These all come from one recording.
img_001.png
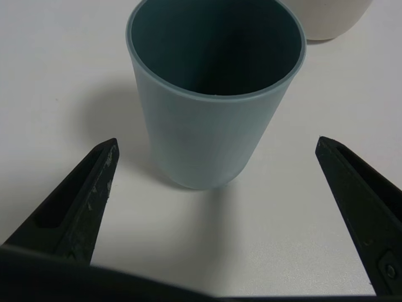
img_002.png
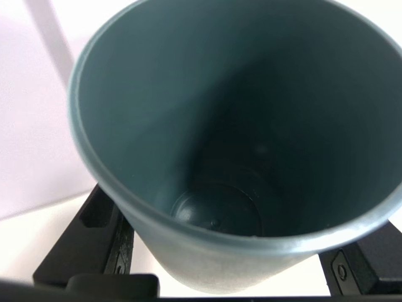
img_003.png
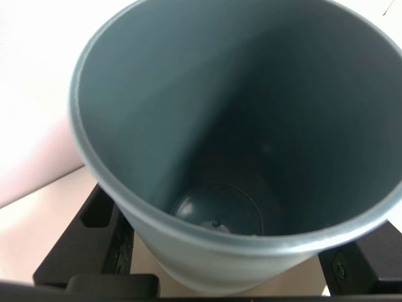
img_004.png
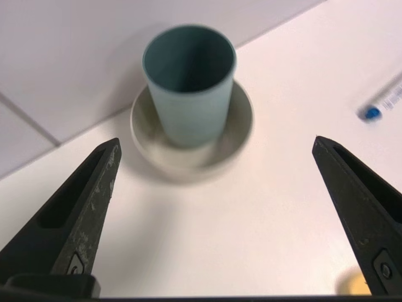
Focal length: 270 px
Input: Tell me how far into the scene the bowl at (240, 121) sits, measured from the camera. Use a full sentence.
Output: The bowl at (240, 121) appears at a camera distance of 29.3 centimeters.
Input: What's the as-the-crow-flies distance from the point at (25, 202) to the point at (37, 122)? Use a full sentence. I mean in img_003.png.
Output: The distance separating the point at (25, 202) and the point at (37, 122) is roughly 7.6 centimeters.
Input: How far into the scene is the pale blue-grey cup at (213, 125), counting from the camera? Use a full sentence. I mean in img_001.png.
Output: Measured from the camera, the pale blue-grey cup at (213, 125) is 10.7 centimeters away.
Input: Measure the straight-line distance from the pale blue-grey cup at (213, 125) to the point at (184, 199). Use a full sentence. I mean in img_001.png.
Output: distance from the pale blue-grey cup at (213, 125) to the point at (184, 199) is roughly 9.3 centimeters
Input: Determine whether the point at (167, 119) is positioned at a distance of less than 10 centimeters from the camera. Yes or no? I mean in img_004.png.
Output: no
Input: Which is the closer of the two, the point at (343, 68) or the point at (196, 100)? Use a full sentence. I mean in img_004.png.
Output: In the depth comparison of the point at (343, 68) and the point at (196, 100), the closer one is the point at (196, 100).
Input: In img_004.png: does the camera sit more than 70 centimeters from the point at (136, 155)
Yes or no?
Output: no
